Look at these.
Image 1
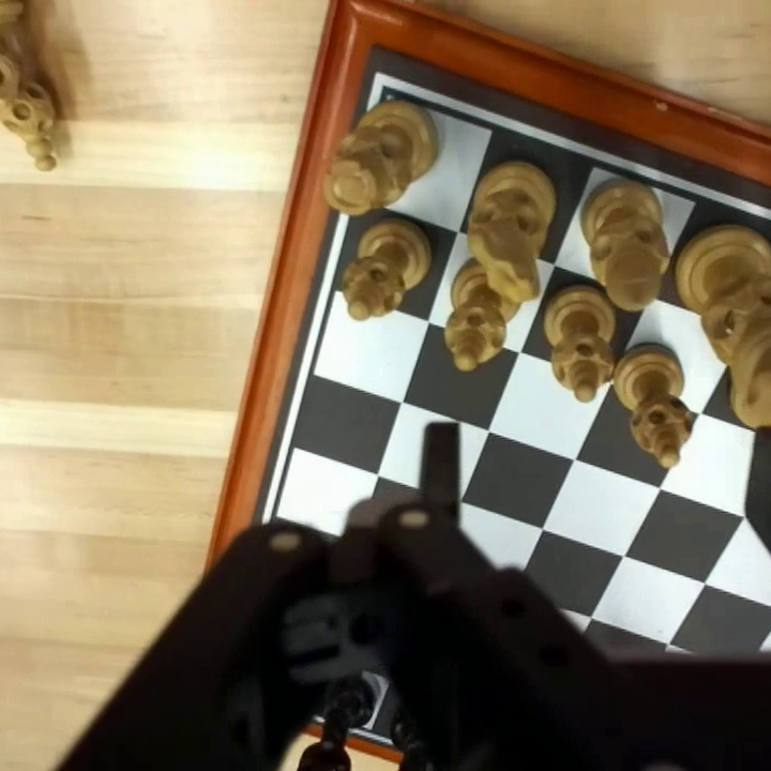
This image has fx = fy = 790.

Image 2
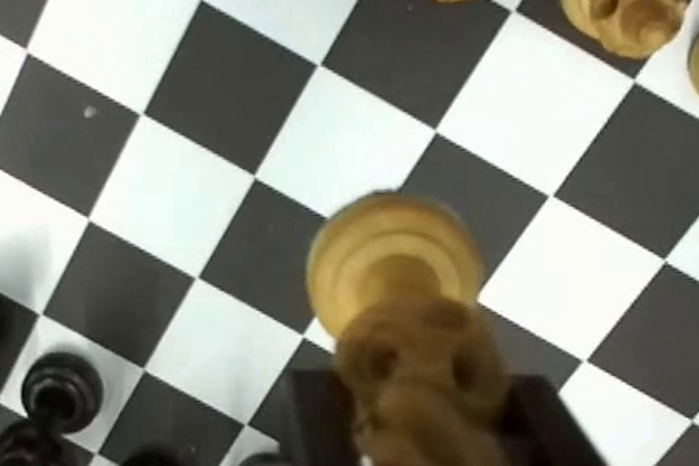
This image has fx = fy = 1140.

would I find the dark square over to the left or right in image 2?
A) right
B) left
B)
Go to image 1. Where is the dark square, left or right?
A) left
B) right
B)
